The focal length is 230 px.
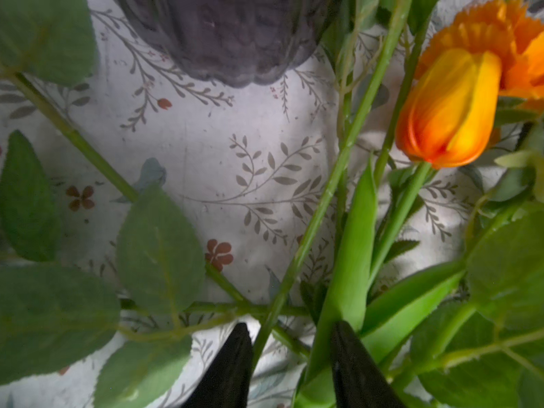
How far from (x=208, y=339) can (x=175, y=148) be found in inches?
3.74

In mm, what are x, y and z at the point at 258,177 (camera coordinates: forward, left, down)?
(125, 7, -13)

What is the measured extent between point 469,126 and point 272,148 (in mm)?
86

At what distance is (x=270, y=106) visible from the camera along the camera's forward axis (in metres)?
0.12

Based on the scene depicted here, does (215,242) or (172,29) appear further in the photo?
(215,242)

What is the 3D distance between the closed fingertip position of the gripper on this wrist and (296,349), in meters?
0.04

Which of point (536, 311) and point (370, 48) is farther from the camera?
point (370, 48)

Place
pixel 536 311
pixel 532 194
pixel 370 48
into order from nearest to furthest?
pixel 536 311 → pixel 532 194 → pixel 370 48

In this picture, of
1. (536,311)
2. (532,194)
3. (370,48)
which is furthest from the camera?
(370,48)

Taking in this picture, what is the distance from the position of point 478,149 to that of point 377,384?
8.6cm

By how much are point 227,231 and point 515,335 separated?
126mm

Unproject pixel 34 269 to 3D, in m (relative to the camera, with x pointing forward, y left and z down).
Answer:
(0.085, 0.081, 0.021)

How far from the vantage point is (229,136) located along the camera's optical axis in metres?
0.12

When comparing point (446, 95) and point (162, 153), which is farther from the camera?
point (162, 153)

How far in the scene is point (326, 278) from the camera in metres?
0.13

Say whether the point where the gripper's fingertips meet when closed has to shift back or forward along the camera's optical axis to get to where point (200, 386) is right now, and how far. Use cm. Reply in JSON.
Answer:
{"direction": "back", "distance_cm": 3.0}

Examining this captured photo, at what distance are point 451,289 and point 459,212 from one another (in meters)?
0.07

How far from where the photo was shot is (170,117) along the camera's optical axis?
0.12 metres

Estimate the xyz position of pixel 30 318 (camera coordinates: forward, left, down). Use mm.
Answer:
(84, 82, 37)

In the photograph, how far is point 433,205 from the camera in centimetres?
13.8

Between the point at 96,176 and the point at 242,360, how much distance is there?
0.10m

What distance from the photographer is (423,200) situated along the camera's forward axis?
0.450 ft

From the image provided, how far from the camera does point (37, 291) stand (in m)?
0.09

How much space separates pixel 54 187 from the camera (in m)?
0.11

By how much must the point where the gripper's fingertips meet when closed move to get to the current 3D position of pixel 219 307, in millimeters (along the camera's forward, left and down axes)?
(29, 35, 1)

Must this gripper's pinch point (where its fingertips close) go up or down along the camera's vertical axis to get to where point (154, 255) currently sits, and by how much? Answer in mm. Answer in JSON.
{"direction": "up", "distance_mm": 30}

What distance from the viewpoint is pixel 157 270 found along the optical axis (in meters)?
0.10
